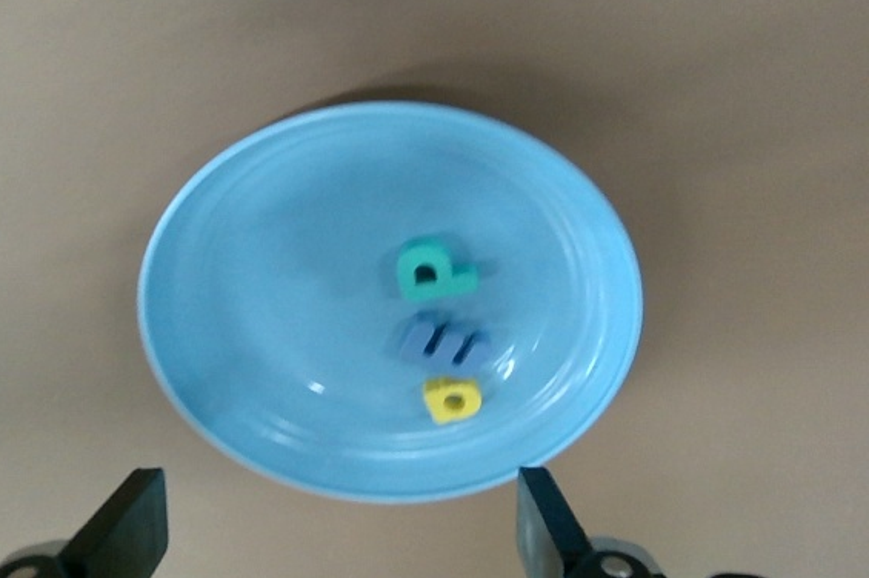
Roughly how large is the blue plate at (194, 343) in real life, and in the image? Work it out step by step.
Actual span ≈ 19.1 cm
Edges: (139, 302), (642, 302)
Span in the image = 642 - 139 = 503 px
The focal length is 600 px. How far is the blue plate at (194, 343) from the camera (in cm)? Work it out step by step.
Distance = focal length · actual span / span in the image = 600 · 19.1 / 503 = 22.8 cm
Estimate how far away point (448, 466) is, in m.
0.283
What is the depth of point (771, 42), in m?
0.199
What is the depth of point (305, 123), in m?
0.192
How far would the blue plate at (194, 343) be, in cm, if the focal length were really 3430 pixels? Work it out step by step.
Distance = focal length · actual span / span in the image = 3430 · 19.1 / 503 = 130.2 cm
